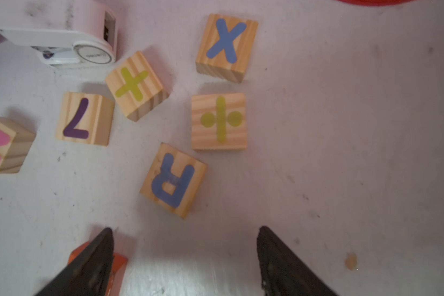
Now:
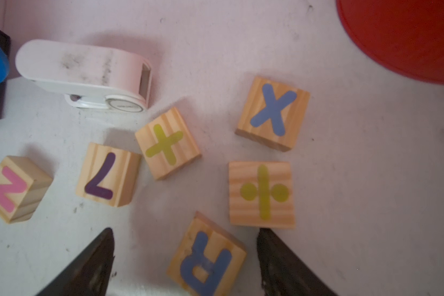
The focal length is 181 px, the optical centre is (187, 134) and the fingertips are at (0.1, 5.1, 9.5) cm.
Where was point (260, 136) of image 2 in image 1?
[216, 66]
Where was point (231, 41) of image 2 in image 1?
out of view
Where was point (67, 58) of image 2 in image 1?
[30, 6]
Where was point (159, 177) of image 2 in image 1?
[128, 114]
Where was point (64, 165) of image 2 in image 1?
[44, 121]
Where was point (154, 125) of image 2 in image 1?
[121, 68]
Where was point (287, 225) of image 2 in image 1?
[241, 145]
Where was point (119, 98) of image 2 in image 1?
[85, 43]
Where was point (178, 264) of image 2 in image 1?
[149, 183]
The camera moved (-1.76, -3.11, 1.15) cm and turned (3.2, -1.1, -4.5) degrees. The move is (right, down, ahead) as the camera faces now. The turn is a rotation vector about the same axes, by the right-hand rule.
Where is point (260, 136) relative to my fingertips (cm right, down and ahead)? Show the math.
Same point in image 1: (216, 66)
Lens distortion: small
Without the rotation = (216, 66) rotated by (-3.2, 1.1, 4.5) degrees = (224, 80)
Parallax in y = 80 - 136 = -56 px
Pixels from centre = 80 - 134 = -54 px
Depth = (focal length * move down - pixels from centre * move ahead) / parallax = (181 * (-3.11) - (-54) * 1.15) / (-56) = (-562.91 - (-62.1)) / (-56) = -500.81 / (-56) = 8.9 cm
Right of the camera = (x - centre x) * depth / focal length = (260 - 187) * 8.9 / 181 = 3.6 cm
Down from the camera = (y - centre y) * depth / focal length = (136 - 134) * 8.9 / 181 = 0.1 cm
From the fingertips = (right, down, depth) - fingertips = (3.6, 0.1, 8.9) - (0.1, 5.1, 9.5) = (3.5, -5.0, -0.6) cm
Between the fingers? no
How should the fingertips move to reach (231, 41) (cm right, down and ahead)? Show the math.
Same point in image 1: out of view, so can't triangulate
Estimated depth ~ 12.5 cm
Right of the camera ~ 3.1 cm
Down from the camera ~ -6.0 cm
From the fingertips = (right, down, depth) - fingertips = (3.1, -6.0, 12.5) - (0.1, 5.1, 9.5) = (3.0, -11.1, 3.0) cm
Between the fingers? no
